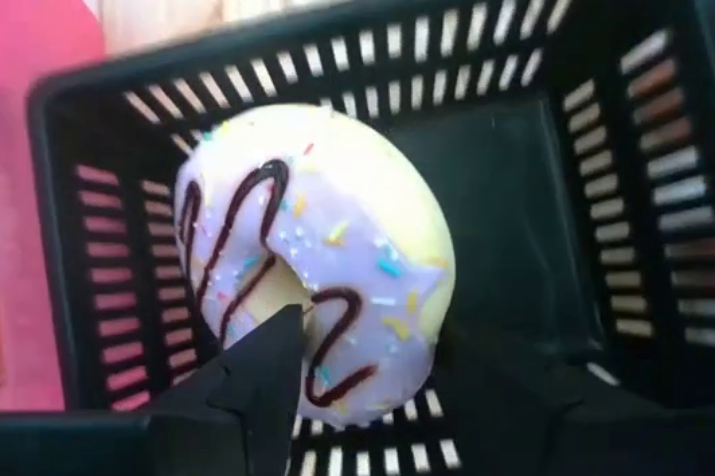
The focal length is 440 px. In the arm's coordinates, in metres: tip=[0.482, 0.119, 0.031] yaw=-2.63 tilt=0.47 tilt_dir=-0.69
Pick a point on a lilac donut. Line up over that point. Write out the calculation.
Lilac donut: at (309, 249)
Spot straight below the gripper: (372, 322)
Gap right in the image ≈ -0.011 m
Gap up in the image ≈ 0.018 m
Image right, in the arm's axes = (cos(yaw), sin(yaw)) = (cos(-2.63), sin(-2.63)) = (-0.872, -0.490)
Image up, in the arm's axes = (-sin(yaw), cos(yaw)) = (0.490, -0.872)
Move = gap right × image right + gap up × image up = -0.011 × (-0.872, -0.490) + 0.018 × (0.490, -0.872) = (0.018, -0.010) m
Goal = tip + move = (0.482, 0.119) + (0.018, -0.010) = (0.500, 0.109) m
Length of the move = √(0.018² + (-0.010)²) = 0.021 m
Lined up already (within 0.02 m)? 0.021 ≥ 0.02, so no
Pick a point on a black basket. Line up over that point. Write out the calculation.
Black basket: at (652, 202)
Spot straight below the gripper: (372, 322)
Gap right in the image ≈ 0.072 m
Gap up in the image ≈ 0.031 m
Image right, in the arm's axes = (cos(yaw), sin(yaw)) = (cos(-2.63), sin(-2.63)) = (-0.872, -0.490)
Image up, in the arm's axes = (-sin(yaw), cos(yaw)) = (0.490, -0.872)
Move = gap right × image right + gap up × image up = 0.072 × (-0.872, -0.490) + 0.031 × (0.490, -0.872) = (-0.048, -0.062) m
Goal = tip + move = (0.482, 0.119) + (-0.048, -0.062) = (0.434, 0.057) m
Length of the move = √((-0.048)² + (-0.062)²) = 0.078 m
Lined up already (within 0.02 m)? 0.078 ≥ 0.02, so no
